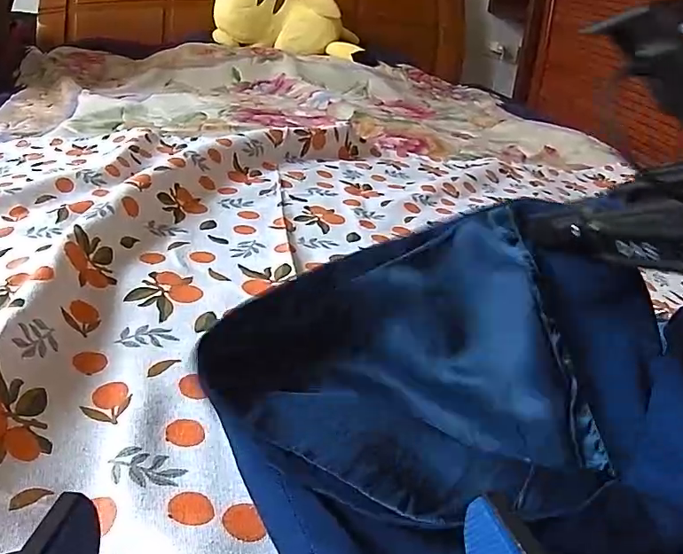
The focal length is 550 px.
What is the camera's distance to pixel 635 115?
3.947 ft

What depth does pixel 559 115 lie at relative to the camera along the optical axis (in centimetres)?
148.9

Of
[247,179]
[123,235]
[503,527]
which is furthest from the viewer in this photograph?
[247,179]

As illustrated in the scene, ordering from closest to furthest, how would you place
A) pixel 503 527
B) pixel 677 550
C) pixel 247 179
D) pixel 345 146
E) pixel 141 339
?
pixel 503 527
pixel 677 550
pixel 141 339
pixel 247 179
pixel 345 146

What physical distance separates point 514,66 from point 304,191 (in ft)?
5.423

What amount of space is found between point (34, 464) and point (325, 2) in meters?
1.475

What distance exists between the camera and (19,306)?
0.252 m

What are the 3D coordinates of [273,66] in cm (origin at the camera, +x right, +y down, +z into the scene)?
(-15.6, -53.4, 129.5)

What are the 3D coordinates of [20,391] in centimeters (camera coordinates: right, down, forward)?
(-15.2, 5.1, 22.3)

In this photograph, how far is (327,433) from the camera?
0.228 metres

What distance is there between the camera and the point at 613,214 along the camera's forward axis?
20.5 cm

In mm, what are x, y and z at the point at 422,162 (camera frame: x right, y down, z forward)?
(118, -166, 775)

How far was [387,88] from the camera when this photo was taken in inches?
52.59

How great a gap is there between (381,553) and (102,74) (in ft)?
4.191

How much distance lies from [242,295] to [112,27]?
1.443m

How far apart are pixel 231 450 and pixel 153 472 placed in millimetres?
35

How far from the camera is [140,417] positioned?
23.8 centimetres

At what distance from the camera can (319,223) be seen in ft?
1.642

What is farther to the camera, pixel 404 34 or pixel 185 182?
pixel 404 34

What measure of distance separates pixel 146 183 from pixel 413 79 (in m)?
1.249

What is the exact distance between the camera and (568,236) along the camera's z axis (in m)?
0.230

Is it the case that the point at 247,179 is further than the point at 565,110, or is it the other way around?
the point at 565,110

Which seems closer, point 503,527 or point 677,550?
point 503,527
